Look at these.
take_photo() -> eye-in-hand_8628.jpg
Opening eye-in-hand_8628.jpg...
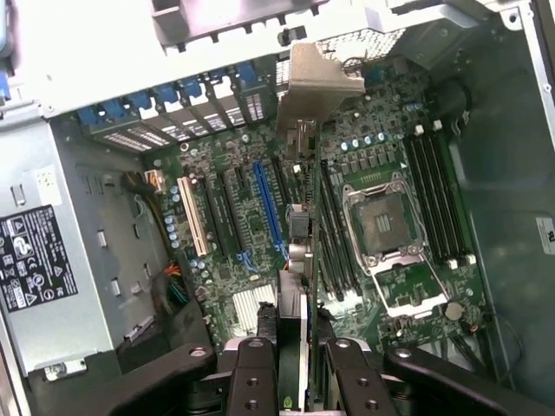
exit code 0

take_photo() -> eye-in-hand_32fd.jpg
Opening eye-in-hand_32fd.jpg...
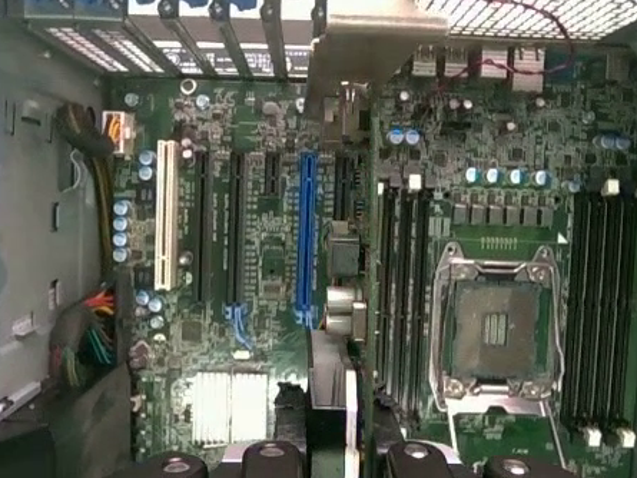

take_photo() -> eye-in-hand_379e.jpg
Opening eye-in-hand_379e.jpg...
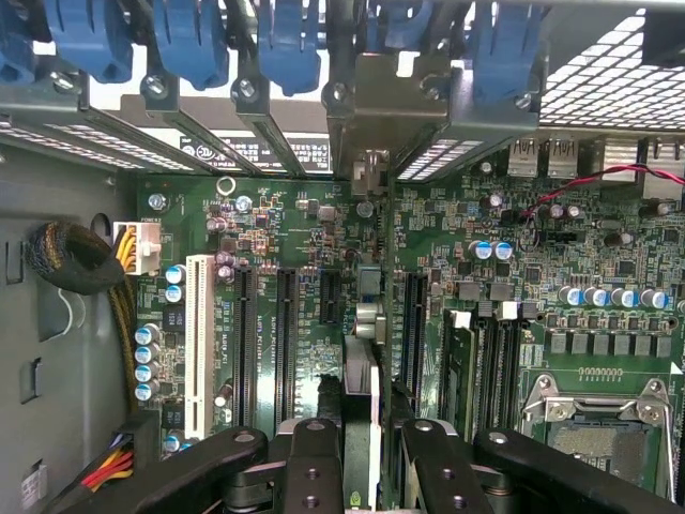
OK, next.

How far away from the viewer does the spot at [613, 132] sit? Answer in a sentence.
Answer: From where the picture was taken, the spot at [613, 132] is about 0.166 m away.
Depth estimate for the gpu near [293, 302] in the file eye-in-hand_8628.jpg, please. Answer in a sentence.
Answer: The gpu near [293, 302] in the file eye-in-hand_8628.jpg appears at a camera distance of 0.139 m.
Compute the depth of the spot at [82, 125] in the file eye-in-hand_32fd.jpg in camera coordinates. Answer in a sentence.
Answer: The camera is separated from the spot at [82, 125] in the file eye-in-hand_32fd.jpg by 0.271 m.
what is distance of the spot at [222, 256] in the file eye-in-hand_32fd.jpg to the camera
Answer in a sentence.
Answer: The distance from the camera to the spot at [222, 256] in the file eye-in-hand_32fd.jpg comes out to 0.335 m.
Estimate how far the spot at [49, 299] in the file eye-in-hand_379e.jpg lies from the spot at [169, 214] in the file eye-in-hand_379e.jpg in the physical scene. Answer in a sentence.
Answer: Going straight from the spot at [169, 214] in the file eye-in-hand_379e.jpg to the spot at [49, 299] in the file eye-in-hand_379e.jpg covers 0.065 m.
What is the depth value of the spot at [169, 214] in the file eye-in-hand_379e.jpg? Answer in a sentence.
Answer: The distance from the camera to the spot at [169, 214] in the file eye-in-hand_379e.jpg comes out to 0.202 m.
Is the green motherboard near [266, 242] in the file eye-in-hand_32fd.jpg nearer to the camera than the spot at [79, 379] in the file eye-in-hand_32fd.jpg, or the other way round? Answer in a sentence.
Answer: Comparing how far the spot at [79, 379] in the file eye-in-hand_32fd.jpg and the green motherboard near [266, 242] in the file eye-in-hand_32fd.jpg are from the camera, the nearer is the spot at [79, 379] in the file eye-in-hand_32fd.jpg.
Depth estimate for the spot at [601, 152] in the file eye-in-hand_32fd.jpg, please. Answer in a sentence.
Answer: The spot at [601, 152] in the file eye-in-hand_32fd.jpg sits 0.337 m from the camera.
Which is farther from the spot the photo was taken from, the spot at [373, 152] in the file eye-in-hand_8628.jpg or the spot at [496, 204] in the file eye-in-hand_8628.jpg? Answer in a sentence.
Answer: Checking the spot at [373, 152] in the file eye-in-hand_8628.jpg against the spot at [496, 204] in the file eye-in-hand_8628.jpg, the farther from the camera turns out to be the spot at [373, 152] in the file eye-in-hand_8628.jpg.
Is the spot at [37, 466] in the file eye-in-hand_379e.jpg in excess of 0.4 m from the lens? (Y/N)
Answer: N
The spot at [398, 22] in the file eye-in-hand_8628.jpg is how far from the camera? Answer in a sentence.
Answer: The distance from the camera to the spot at [398, 22] in the file eye-in-hand_8628.jpg is 0.236 m.
